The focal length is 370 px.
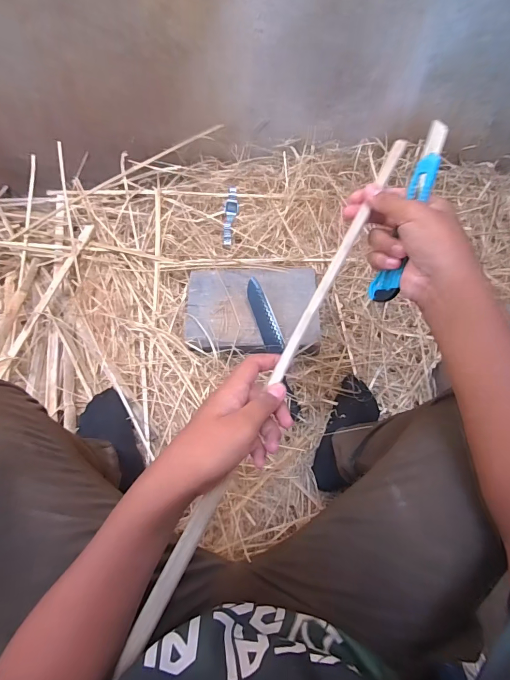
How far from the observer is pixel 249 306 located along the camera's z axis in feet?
2.540

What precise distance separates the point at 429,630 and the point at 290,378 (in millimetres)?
470

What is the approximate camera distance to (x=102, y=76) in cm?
80.7

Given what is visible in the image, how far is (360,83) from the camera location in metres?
0.830

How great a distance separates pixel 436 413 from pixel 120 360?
0.644m

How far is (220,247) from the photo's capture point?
88.9 centimetres

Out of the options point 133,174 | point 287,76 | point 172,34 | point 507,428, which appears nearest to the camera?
point 507,428

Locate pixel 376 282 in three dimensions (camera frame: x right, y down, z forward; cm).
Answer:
(12.9, -6.0, 39.4)

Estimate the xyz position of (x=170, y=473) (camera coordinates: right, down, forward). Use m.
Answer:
(-0.065, 0.104, 0.284)

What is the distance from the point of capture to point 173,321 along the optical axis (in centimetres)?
83.5

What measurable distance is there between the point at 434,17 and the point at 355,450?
81.5 centimetres

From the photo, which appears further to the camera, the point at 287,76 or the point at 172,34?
the point at 287,76

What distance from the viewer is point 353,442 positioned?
1.996 ft

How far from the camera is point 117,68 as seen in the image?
0.795 meters

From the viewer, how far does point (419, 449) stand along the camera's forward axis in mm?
389

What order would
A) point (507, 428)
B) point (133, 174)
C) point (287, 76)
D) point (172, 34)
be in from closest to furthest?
point (507, 428)
point (172, 34)
point (287, 76)
point (133, 174)

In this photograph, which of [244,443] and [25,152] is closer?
[244,443]

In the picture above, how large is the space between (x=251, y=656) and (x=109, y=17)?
99.0 centimetres

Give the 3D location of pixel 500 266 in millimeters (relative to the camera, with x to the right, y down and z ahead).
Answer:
(612, -183, 925)

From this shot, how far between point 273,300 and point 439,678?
0.619 m

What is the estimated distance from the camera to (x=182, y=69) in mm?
783

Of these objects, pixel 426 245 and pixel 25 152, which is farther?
pixel 25 152

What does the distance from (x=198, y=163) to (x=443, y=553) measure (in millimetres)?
960
